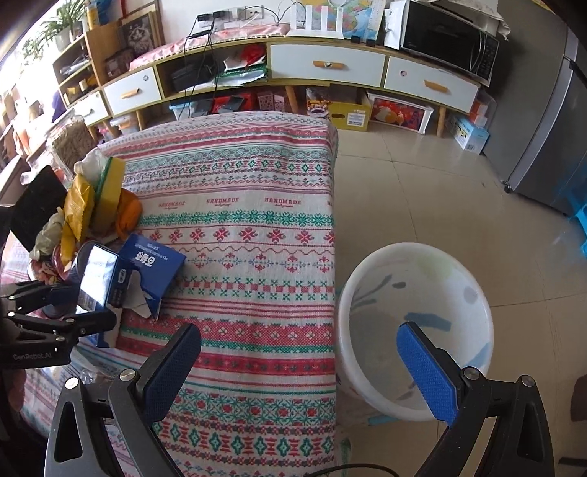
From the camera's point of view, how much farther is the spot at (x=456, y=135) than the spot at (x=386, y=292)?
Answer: 26.9 inches
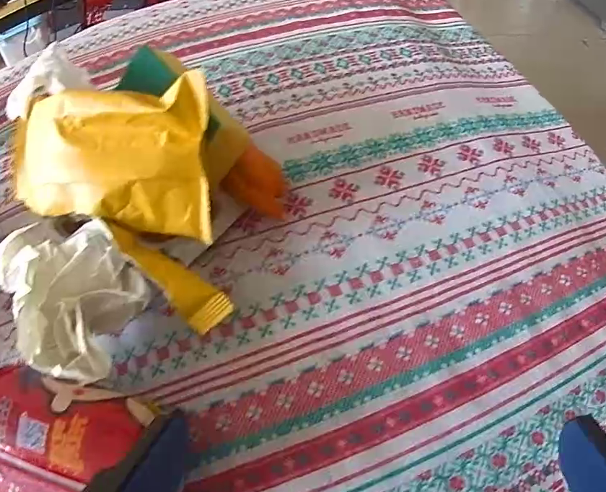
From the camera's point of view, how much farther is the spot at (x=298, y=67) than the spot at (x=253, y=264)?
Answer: 3.6 inches
